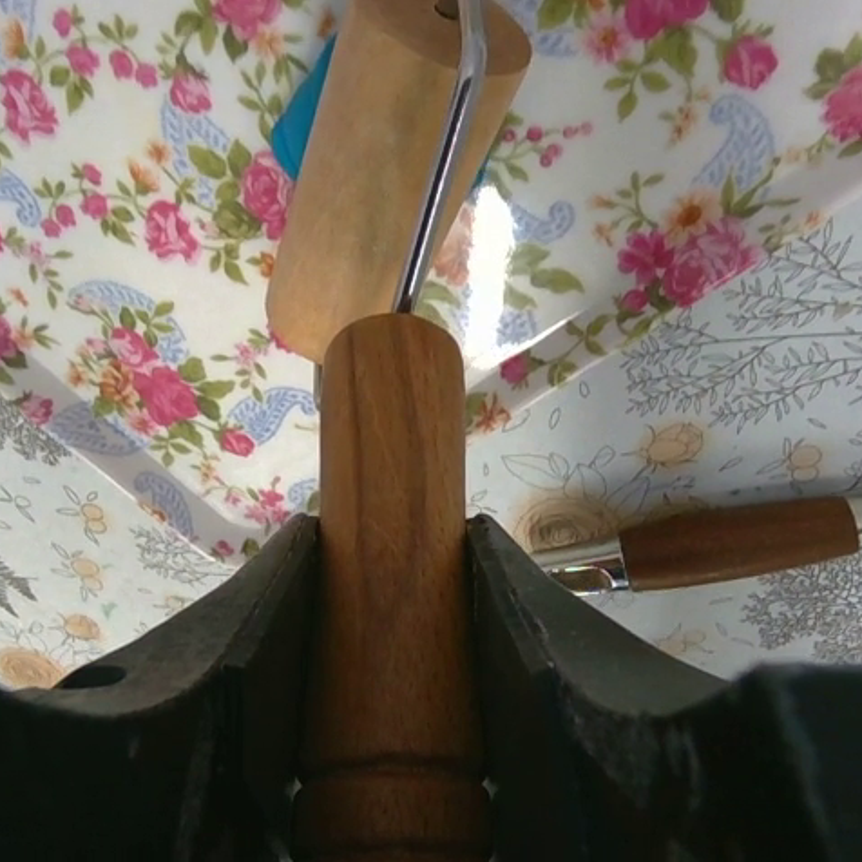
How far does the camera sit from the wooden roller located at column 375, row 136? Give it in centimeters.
Looks like 16.7 cm.

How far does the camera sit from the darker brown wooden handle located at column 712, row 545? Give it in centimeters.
Looks like 27.3 cm.

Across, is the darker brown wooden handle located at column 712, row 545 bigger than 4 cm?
nope

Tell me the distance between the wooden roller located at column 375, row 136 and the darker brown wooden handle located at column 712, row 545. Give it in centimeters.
My estimate is 18.7 cm.

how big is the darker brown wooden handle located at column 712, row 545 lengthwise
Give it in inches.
Roughly 3.0 in.

